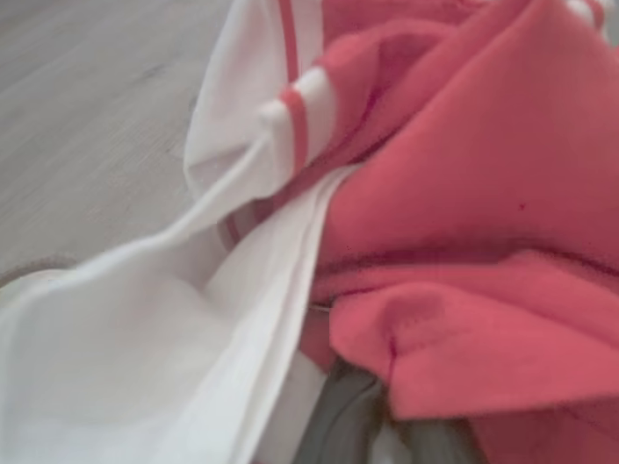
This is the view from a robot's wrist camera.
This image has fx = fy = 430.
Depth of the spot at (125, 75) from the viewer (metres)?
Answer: Its depth is about 1.064m.
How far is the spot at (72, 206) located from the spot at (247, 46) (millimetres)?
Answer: Roughly 757mm in a straight line.
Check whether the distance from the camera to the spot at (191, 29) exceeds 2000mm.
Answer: No
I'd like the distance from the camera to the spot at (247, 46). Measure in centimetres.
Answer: The depth is 13.4cm.
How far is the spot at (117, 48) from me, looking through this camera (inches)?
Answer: The camera is 45.5in from the spot at (117, 48).
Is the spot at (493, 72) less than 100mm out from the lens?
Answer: Yes
